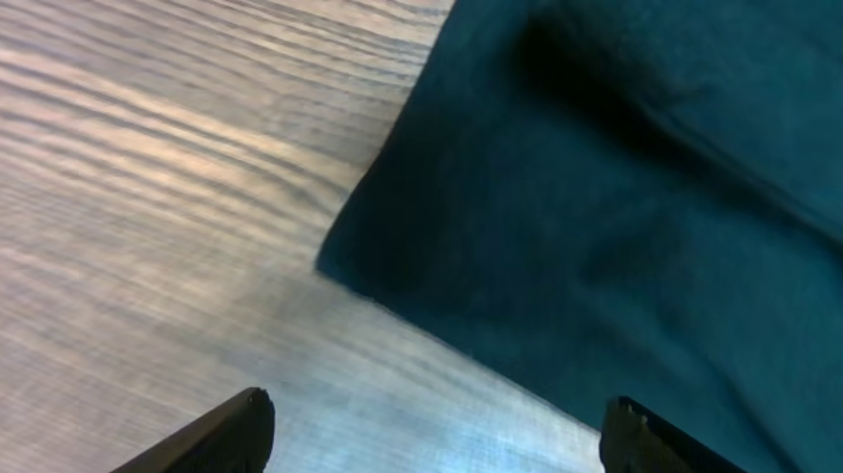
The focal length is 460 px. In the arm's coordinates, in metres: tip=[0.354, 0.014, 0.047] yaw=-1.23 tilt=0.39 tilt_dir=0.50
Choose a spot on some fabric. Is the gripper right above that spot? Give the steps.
Fabric: at (614, 215)
Where the gripper would land: (447, 345)
Offset right in the image ≈ 0.050 m
Offset up in the image ≈ 0.043 m
Image right, in the arm's axes = (cos(yaw), sin(yaw)) = (cos(-1.23), sin(-1.23)) = (0.334, -0.942)
Image up, in the arm's axes = (-sin(yaw), cos(yaw)) = (0.942, 0.334)
Move = offset right × image right + offset up × image up = 0.050 × (0.334, -0.942) + 0.043 × (0.942, 0.334) = (0.057, -0.033) m
Target = tip + move = (0.354, 0.014) + (0.057, -0.033) = (0.411, -0.019) m
Length of the move = √(0.057² + (-0.033)²) = 0.066 m
Lined up (within 0.02 m)? 0.066 ≥ 0.02, so no
